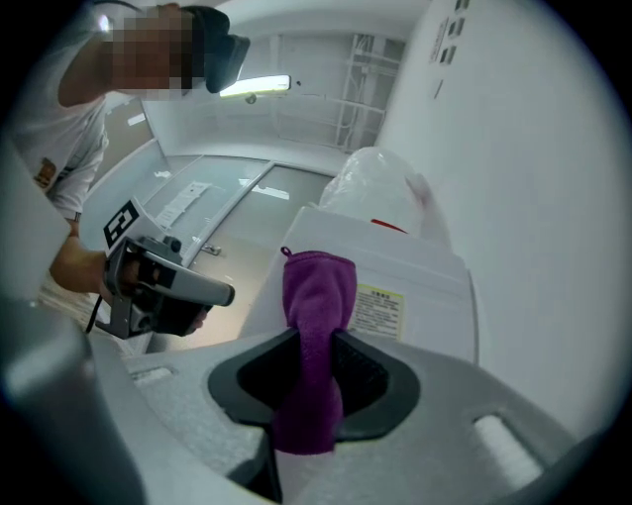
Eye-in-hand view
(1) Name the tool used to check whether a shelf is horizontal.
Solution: A spirit level
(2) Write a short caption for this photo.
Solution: A gripper's dark jaws hold a purple cloth in a white room while a person in a cap holds another device nearby.
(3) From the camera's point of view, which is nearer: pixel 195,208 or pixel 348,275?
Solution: Pixel 348,275.
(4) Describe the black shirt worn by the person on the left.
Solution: The person's shirt is actually white, not black.
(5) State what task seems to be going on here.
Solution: Someone seems to be using hand-held grippers to pick up or move a piece of fabric, perhaps to wipe or put it away.
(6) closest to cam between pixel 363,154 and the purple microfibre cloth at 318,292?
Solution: The purple microfibre cloth at 318,292.
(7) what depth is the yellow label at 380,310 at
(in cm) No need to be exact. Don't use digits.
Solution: Fourteen centimetres.
